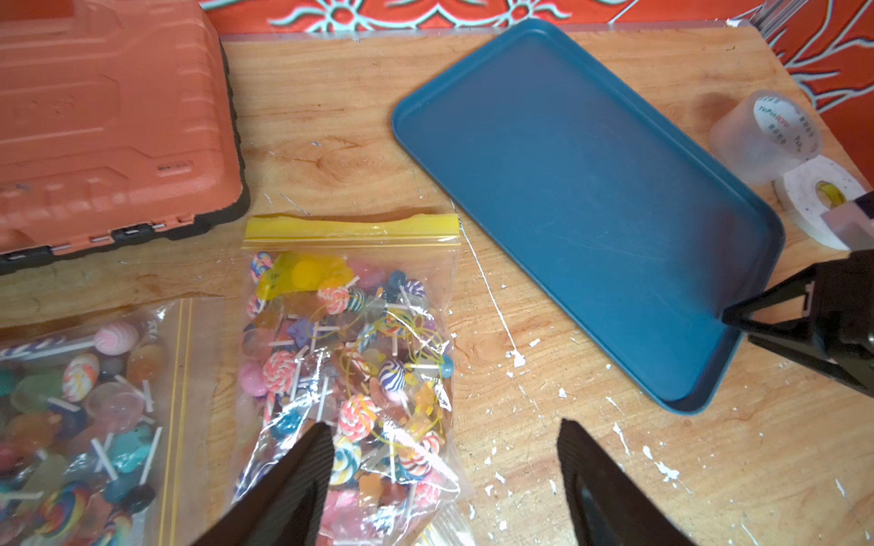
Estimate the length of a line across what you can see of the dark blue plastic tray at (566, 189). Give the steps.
True size ≈ 39.2 cm
Opposite edges: (465, 57), (742, 334)
Size in pixels = sqrt((742 - 465)^2 + (334 - 57)^2) = 392 px
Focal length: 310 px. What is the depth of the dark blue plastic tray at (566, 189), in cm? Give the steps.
Depth = focal length * true size / size in pixels = 310 * 39.2 / 392 = 31.0 cm
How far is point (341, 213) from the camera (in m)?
0.28
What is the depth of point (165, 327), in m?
0.22
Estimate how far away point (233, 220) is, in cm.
25.4
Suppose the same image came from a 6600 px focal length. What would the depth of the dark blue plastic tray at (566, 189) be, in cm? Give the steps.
Depth = focal length * true size / size in pixels = 6600 * 39.2 / 392 = 660.0 cm
